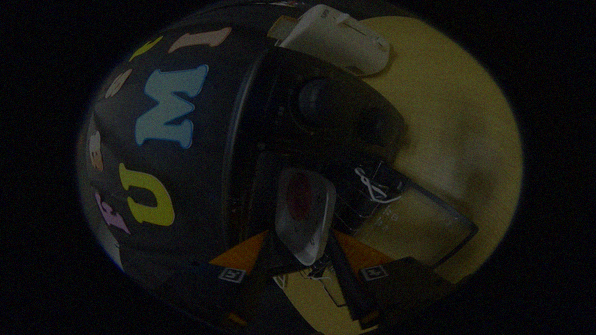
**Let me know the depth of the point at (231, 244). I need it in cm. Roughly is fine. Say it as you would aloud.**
twelve centimetres

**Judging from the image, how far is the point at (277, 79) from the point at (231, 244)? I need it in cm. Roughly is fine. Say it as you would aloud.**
sixteen centimetres

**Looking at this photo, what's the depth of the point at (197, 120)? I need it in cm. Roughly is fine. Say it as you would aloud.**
forty centimetres

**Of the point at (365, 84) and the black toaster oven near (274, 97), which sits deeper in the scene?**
the point at (365, 84)

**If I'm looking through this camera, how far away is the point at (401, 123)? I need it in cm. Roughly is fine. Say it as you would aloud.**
fifteen centimetres

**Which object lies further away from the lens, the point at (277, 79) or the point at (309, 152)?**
the point at (309, 152)

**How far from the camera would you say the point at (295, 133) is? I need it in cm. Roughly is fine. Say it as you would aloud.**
ten centimetres

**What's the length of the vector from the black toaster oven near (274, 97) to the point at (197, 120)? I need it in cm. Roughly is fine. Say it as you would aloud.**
fifty centimetres

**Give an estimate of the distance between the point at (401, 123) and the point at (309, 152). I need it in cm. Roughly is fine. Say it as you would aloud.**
thirteen centimetres

